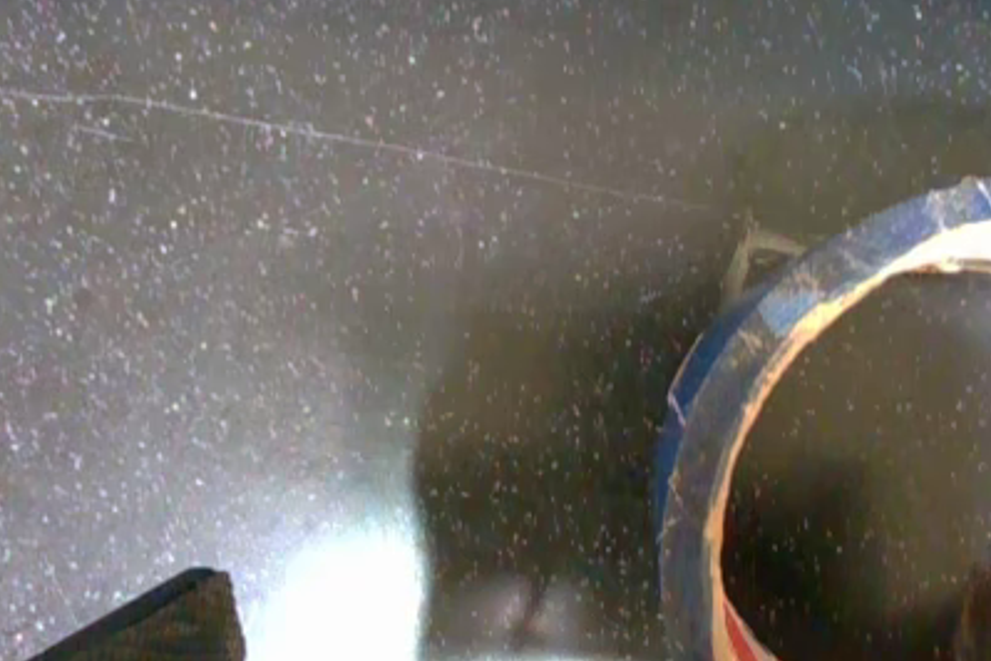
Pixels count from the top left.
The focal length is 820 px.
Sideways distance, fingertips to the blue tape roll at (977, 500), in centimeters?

6.1 cm right

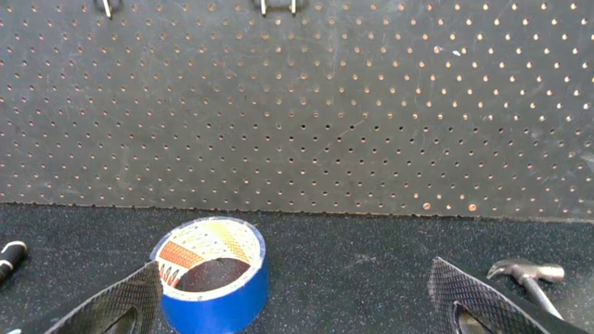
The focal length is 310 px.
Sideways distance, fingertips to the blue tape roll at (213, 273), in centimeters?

8.0 cm left

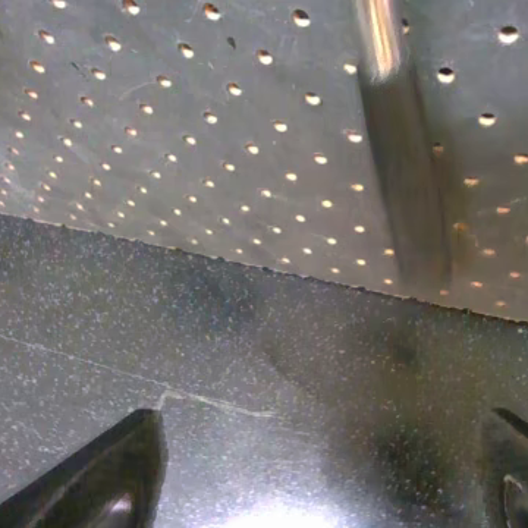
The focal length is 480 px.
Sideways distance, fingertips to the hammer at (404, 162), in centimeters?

2.5 cm right

